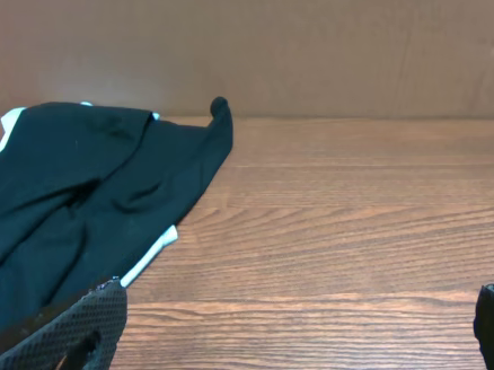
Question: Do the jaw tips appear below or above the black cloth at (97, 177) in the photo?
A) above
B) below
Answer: B) below

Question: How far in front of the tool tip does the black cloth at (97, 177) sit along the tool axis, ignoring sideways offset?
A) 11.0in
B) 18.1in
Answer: A) 11.0in

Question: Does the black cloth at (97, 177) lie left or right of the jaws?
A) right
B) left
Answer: B) left

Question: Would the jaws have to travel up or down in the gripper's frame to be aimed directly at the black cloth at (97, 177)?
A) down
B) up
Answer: A) down

